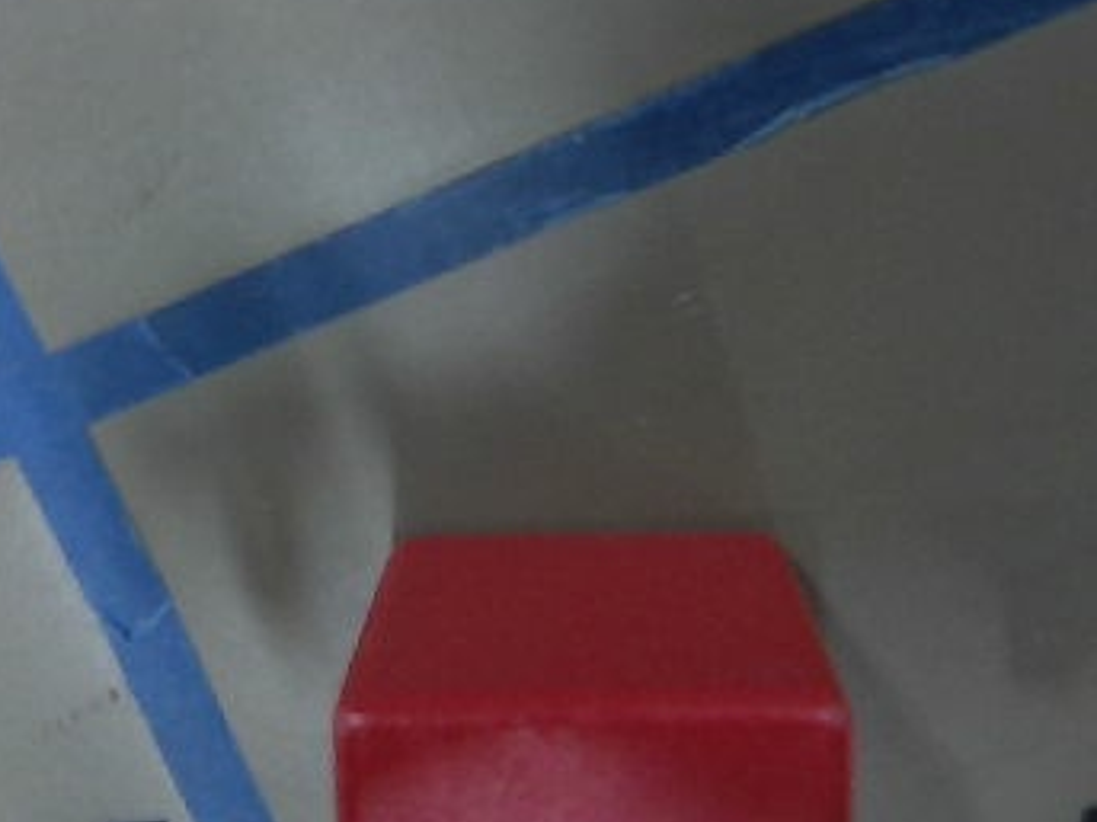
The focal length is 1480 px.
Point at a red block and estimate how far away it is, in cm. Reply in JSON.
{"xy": [596, 724], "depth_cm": 14.2}
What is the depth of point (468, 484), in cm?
18.6
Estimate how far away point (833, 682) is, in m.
0.147
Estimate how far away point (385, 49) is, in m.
0.176
